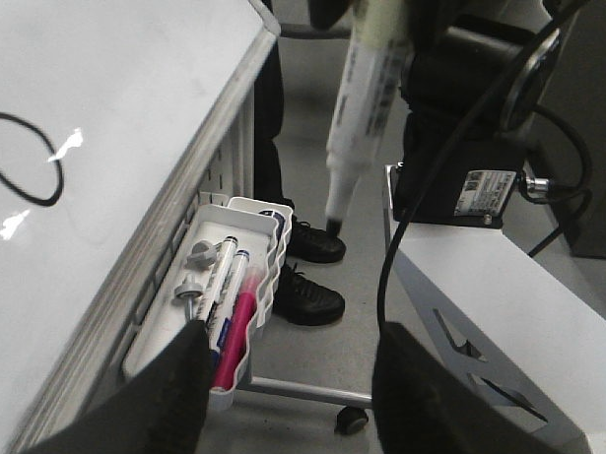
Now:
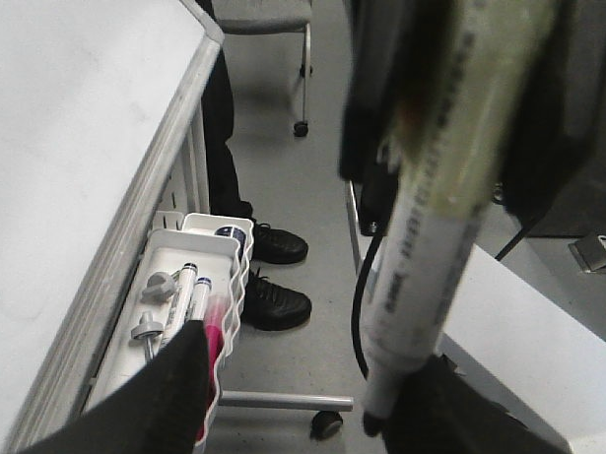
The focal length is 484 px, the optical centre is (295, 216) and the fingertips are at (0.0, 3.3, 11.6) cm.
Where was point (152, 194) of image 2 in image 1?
[204, 157]
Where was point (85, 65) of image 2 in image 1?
[157, 41]
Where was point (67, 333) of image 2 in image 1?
[125, 261]
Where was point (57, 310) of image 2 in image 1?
[120, 240]
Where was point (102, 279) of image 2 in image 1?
[158, 222]
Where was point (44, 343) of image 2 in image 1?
[107, 265]
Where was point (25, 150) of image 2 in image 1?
[103, 105]
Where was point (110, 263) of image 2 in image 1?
[165, 210]
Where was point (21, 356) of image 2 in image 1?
[87, 272]
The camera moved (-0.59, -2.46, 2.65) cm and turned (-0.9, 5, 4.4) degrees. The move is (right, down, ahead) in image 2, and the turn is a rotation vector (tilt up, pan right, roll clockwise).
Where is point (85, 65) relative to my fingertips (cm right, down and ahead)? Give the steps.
Same point in image 1: (157, 41)
Lens distortion: small
With the camera's turn undone = (157, 41) rotated by (0.9, -5, -4.4) degrees = (95, 40)
Disparity in y = 40 − 65 = -25 px
Pixels from centre = 40 − 216 = -176 px
Depth = (focal length × move down − pixels from centre × move ahead) / disparity = (484 × (-2.46) − (-176) × 2.65) / (-25) = (-1190.64 − (-466.4)) / (-25) = -724.24 / (-25) = 29.0 cm
Right of the camera ≈ -12.4 cm
Down from the camera ≈ -9.0 cm
From the fingertips = (right, down, depth) − fingertips = (-12.4, -9.0, 29.0) − (0.0, 3.3, 11.6) = (-12.4, -12.3, 17.4) cm
Between the fingers? no
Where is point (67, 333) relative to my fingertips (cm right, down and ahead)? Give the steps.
Same point in image 1: (125, 261)
Lens distortion: small
With the camera's turn undone = (125, 261) rotated by (0.9, -5, -4.4) degrees = (80, 270)
Disparity in y = 270 − 333 = -63 px
Pixels from centre = 270 − 216 = 54 px
Depth = (focal length × move down − pixels from centre × move ahead) / disparity = (484 × (-2.46) − 54 × 2.65) / (-63) = (-1190.64 − 143.1) / (-63) = -1333.74 / (-63) = 21.2 cm
Right of the camera ≈ -9.8 cm
Down from the camera ≈ 5.0 cm
From the fingertips = (right, down, depth) − fingertips = (-9.8, 5.0, 21.2) − (0.0, 3.3, 11.6) = (-9.8, 1.7, 9.6) cm
Between the fingers? no
